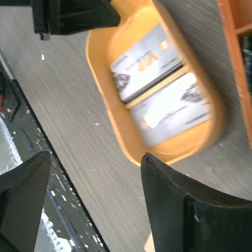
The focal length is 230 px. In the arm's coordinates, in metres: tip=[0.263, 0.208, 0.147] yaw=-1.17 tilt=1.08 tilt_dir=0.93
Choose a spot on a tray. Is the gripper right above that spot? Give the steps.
Tray: at (237, 79)
Going straight down, the gripper lands at: (177, 144)
Gap right in the picture ~ 0.065 m
Gap up in the picture ~ 0.055 m
Picture right, in the arm's axes = (cos(yaw), sin(yaw)) = (cos(-1.17), sin(-1.17)) = (0.390, -0.921)
Picture up, in the arm's axes = (-sin(yaw), cos(yaw)) = (0.921, 0.390)
Move = gap right * picture right + gap up * picture up = 0.065 * (0.390, -0.921) + 0.055 * (0.921, 0.390) = (0.076, -0.038) m
Goal = tip + move = (0.263, 0.208) + (0.076, -0.038) = (0.339, 0.170) m
Distance to move = sqrt(0.076**2 + (-0.038)**2) = 0.085 m
Lined up (within 0.02 m)? 0.085 >= 0.02, so no
